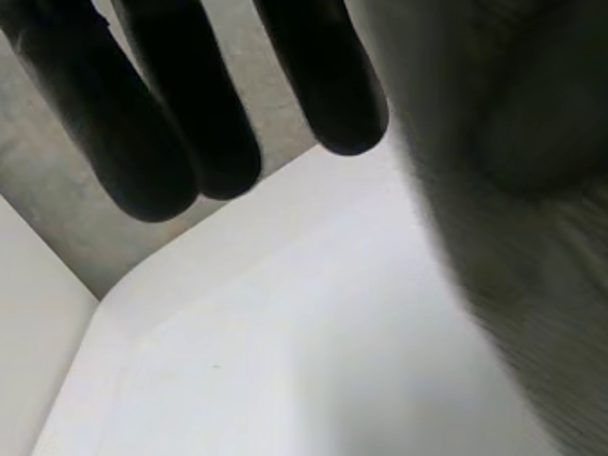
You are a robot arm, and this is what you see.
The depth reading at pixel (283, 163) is 58.2 cm.
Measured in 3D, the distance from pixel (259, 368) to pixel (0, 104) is 36.0 cm.
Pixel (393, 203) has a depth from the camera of 37.3 cm.
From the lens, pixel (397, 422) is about 22.7 cm away.
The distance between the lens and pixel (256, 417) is 28.6 cm.
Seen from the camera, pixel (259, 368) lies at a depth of 31.7 cm.
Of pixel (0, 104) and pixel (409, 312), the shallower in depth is pixel (409, 312).
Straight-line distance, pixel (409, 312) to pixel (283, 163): 32.4 cm.
